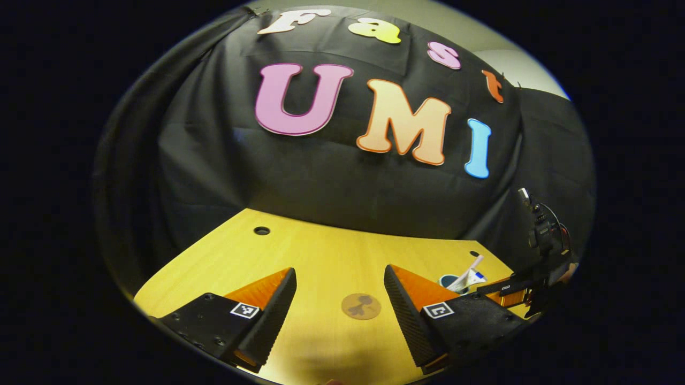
Q1. How far into the scene is the coaster near (x=361, y=306), counting from the camera?
A1. ~10.8 inches.

Q2. Which is more close to camera, point (x=285, y=280) or point (x=345, y=141)?
A2. Point (x=285, y=280).

Q3. What's the length of the vector from point (x=311, y=246) to the coaster near (x=361, y=306)?
A3. ~9.4 inches.

Q4. Determine whether point (x=342, y=198) is located at a distance greater than 17 inches from the camera.
A4. Yes.

Q5. From where this photo was taken, how far away is point (x=317, y=305)?
A5. ~10.3 inches.

Q6. which one closer to camera, point (x=294, y=183) or point (x=337, y=323)?
A6. Point (x=337, y=323).

Q7. Please determine how far apart point (x=317, y=305) and point (x=342, y=198) are.
A7. ~15.4 inches.

